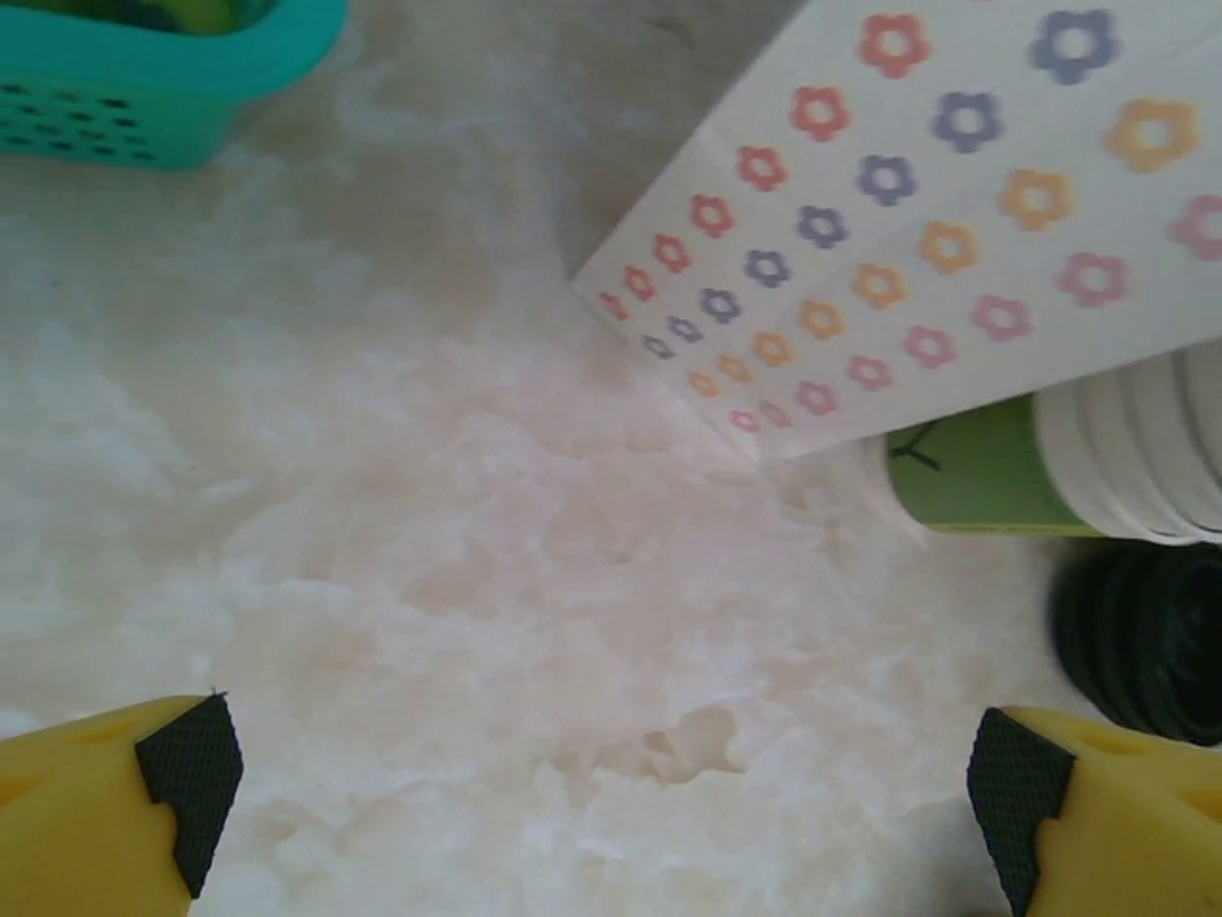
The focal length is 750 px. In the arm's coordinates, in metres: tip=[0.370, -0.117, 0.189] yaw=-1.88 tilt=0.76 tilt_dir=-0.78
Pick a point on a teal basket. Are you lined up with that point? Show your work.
Teal basket: at (96, 90)
Spot straight below the gripper: (394, 665)
Offset right in the picture: about -0.083 m
Offset up in the picture: about 0.122 m
Picture right, in the arm's axes = (cos(yaw), sin(yaw)) = (cos(-1.88), sin(-1.88)) = (-0.304, -0.953)
Picture up, in the arm's axes = (-sin(yaw), cos(yaw)) = (0.953, -0.304)
Move = offset right * picture right + offset up * picture up = -0.083 * (-0.304, -0.953) + 0.122 * (0.953, -0.304) = (0.141, 0.042) m
Target = tip + move = (0.370, -0.117) + (0.141, 0.042) = (0.511, -0.075) m
Length of the move = sqrt(0.141^2 + 0.042^2) = 0.147 m
Lined up (within 0.02 m)? 0.147 >= 0.02, so no
